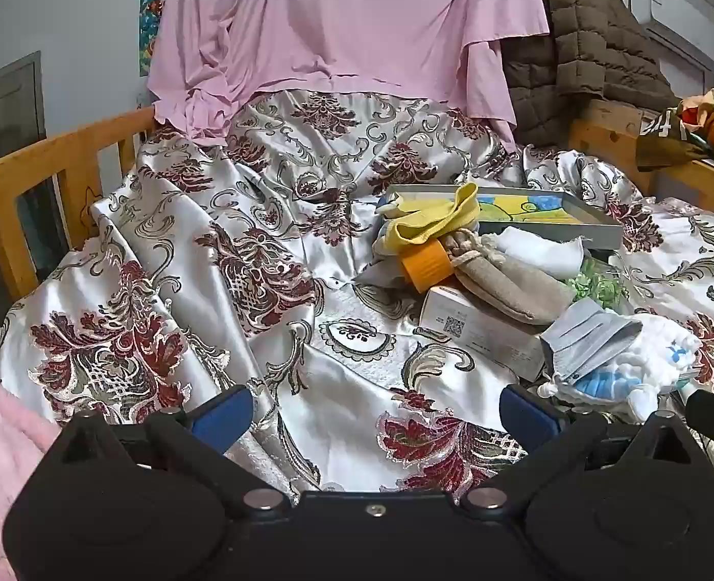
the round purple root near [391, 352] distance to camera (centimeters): not in frame
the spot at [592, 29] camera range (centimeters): 68.3
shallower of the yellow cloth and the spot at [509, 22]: yellow cloth
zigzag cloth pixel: no zigzag cloth in this image
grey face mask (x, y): [587, 338]
